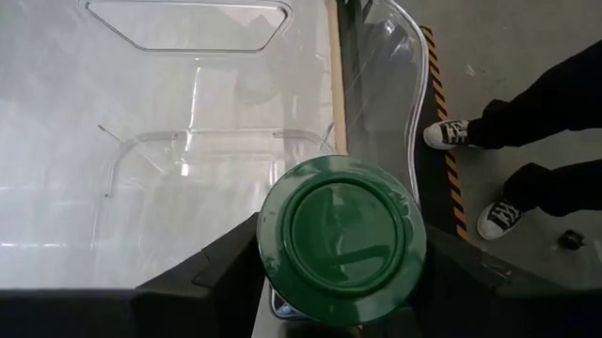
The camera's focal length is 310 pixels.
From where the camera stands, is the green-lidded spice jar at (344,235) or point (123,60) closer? green-lidded spice jar at (344,235)
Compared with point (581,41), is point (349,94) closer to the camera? Yes
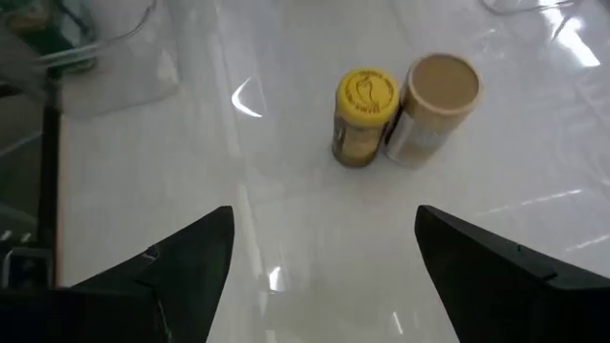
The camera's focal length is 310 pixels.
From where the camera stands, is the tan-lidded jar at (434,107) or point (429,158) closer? tan-lidded jar at (434,107)
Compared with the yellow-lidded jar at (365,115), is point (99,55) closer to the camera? No
